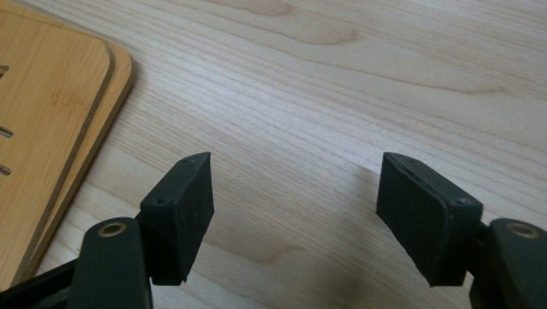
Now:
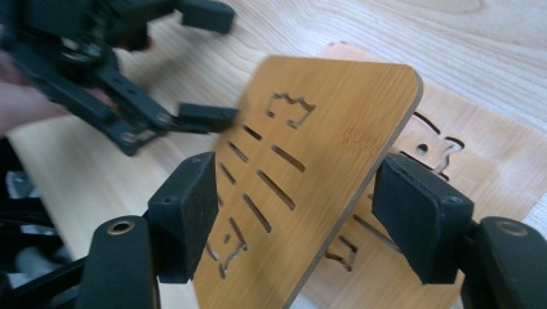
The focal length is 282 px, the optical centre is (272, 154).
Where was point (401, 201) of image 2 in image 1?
on the gripper
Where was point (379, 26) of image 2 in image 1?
out of view
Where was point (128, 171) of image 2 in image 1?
out of view
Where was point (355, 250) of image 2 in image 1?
out of view
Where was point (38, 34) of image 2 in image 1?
out of view
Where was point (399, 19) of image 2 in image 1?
out of view
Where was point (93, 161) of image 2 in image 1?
out of view
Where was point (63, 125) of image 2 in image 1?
out of view
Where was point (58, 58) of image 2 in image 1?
out of view
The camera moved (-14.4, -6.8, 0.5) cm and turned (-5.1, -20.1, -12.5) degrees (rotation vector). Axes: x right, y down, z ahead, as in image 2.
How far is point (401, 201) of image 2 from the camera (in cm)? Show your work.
Match in image 1: it moves with the camera, so can't triangulate
Estimated depth ≈ 8.3 cm
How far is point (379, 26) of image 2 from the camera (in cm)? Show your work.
Match in image 1: out of view, so can't triangulate
Estimated depth ≈ 18.2 cm
